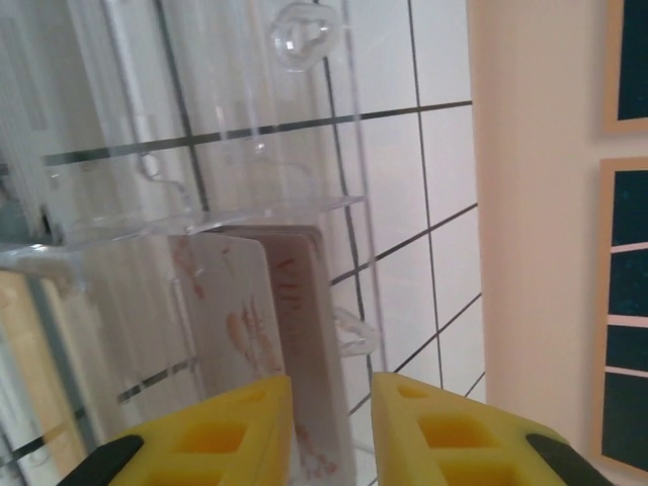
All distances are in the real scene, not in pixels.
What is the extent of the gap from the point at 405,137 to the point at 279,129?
12.5 cm

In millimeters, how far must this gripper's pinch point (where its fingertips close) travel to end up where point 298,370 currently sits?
24

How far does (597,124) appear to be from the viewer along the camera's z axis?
1.127 feet

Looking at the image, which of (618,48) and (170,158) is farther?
(618,48)

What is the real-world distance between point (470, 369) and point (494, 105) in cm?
27.4

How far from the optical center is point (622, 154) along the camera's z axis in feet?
1.112

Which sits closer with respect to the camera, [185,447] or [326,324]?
[185,447]

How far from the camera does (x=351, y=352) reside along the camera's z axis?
0.923 feet

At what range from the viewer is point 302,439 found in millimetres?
122

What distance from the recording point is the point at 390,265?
30.4 centimetres

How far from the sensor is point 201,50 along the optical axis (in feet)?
0.595

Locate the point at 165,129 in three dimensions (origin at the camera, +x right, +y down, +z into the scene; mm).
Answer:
(-68, -51, 172)

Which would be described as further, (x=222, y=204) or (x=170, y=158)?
(x=222, y=204)

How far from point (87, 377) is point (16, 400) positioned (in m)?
0.022

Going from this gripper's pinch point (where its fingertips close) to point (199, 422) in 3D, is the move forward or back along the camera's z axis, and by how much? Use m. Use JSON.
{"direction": "back", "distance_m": 0.023}

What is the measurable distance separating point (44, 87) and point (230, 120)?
76 millimetres

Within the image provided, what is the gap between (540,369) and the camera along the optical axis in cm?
44.1

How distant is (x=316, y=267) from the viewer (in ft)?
0.347

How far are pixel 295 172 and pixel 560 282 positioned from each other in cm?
31.8

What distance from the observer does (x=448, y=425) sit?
0.230 feet

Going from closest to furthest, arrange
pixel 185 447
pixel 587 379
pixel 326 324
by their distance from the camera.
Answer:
1. pixel 185 447
2. pixel 326 324
3. pixel 587 379

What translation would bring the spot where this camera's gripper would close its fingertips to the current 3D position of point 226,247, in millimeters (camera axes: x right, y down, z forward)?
(-30, -34, 21)

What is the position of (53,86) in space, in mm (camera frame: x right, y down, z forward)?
(-97, -58, 142)

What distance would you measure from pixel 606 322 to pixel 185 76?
42.4cm

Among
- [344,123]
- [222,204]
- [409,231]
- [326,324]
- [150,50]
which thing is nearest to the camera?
[326,324]

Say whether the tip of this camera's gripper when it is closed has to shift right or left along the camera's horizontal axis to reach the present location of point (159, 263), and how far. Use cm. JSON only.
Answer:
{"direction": "left", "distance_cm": 7.2}

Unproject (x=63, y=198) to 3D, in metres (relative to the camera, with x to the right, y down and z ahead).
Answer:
(-0.097, -0.018, 0.147)
